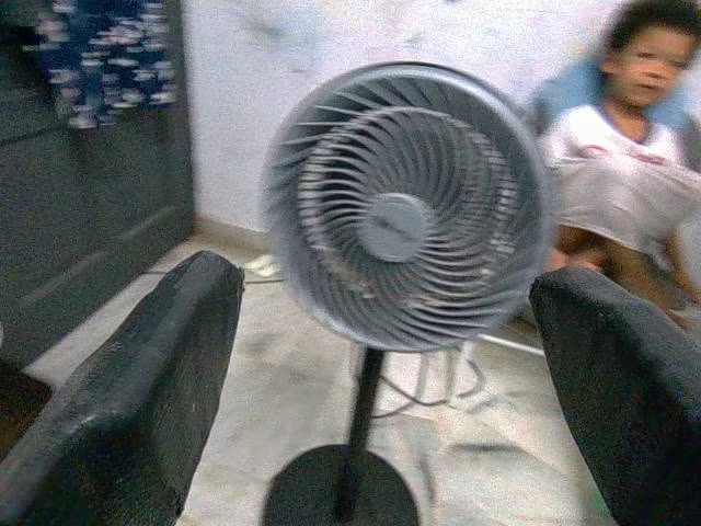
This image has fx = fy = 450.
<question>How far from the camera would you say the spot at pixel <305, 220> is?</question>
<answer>41.2 cm</answer>
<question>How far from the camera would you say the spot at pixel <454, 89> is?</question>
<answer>33.9 cm</answer>
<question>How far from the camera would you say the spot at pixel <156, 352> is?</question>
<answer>6.4 cm</answer>
